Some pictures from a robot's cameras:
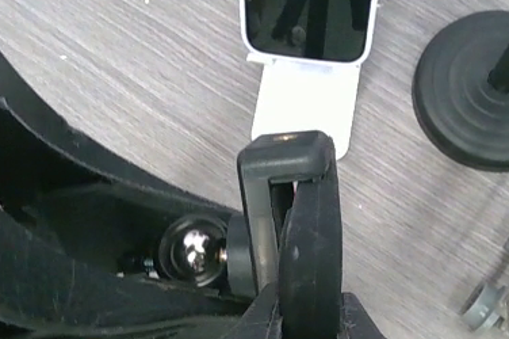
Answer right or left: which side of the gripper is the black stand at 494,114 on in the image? right
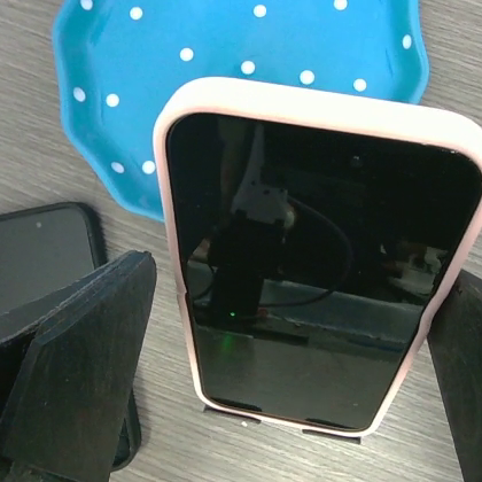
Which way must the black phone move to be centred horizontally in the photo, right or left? right
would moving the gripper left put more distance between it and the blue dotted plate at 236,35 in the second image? no
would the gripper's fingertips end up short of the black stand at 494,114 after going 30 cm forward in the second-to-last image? no
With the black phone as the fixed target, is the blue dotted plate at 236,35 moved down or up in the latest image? down
